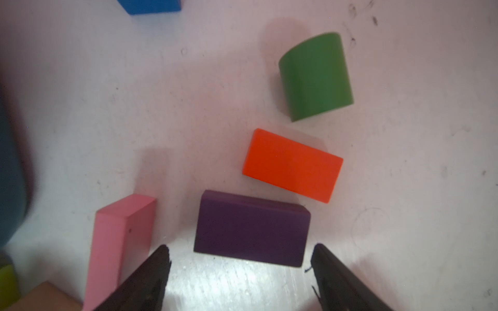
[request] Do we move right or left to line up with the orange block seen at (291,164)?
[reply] right
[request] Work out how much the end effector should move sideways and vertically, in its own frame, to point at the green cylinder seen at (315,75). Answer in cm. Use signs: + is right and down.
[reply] [+3.3, -8.3]
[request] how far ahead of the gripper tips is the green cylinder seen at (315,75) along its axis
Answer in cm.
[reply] 2.3
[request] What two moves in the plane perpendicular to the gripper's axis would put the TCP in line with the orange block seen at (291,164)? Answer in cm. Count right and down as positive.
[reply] [+2.7, -4.1]
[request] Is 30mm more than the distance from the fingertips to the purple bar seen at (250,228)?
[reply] Yep.
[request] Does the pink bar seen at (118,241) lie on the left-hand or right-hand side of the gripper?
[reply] left
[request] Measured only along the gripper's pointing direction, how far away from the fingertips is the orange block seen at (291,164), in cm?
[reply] 2.1
